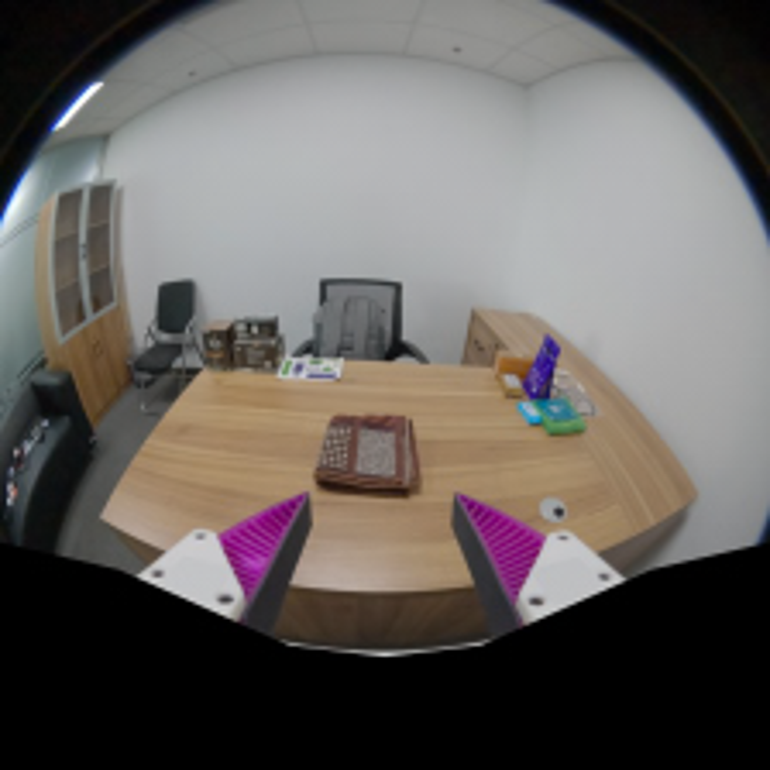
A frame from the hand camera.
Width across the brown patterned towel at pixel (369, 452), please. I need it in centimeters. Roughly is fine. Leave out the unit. 18
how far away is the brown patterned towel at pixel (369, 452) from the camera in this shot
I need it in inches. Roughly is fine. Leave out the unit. 23
